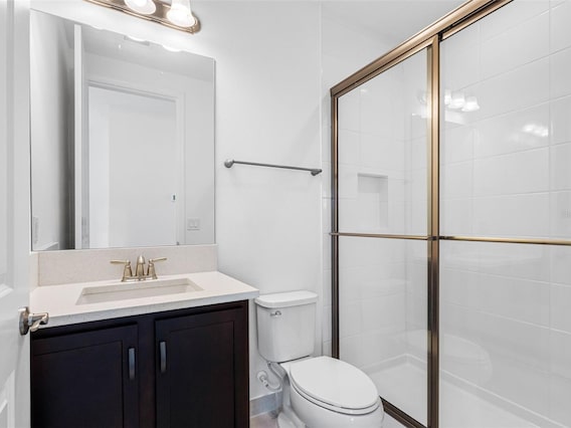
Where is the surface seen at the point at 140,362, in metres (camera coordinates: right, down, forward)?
(-0.48, 0.49, 1.02)

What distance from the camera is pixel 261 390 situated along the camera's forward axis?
1.76 metres

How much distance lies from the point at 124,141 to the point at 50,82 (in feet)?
1.14

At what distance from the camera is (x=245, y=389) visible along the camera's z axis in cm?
121

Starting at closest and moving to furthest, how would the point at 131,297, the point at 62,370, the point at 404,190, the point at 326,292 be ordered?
the point at 62,370
the point at 131,297
the point at 404,190
the point at 326,292

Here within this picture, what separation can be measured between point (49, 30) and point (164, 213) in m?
0.90

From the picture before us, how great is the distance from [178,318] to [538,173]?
61.3 inches

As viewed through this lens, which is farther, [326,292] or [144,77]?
[326,292]

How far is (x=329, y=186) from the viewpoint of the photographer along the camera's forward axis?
6.73 ft

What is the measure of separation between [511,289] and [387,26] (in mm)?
1808

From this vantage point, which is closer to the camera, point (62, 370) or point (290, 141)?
point (62, 370)

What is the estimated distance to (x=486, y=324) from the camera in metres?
1.61

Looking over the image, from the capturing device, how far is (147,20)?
1.49 meters

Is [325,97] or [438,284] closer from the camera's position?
[438,284]

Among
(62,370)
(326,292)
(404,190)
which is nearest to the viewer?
(62,370)

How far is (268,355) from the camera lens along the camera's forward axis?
164 centimetres

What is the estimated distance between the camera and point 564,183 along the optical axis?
4.19ft

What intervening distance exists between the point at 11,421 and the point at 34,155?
975 mm

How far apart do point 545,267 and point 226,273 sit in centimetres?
146

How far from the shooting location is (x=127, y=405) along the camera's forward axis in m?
0.99

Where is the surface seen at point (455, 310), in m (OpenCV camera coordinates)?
(0.85, 0.49, 1.60)

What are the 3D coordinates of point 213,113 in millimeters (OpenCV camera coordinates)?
(-381, -532, 1640)

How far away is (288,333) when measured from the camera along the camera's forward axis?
65.1 inches
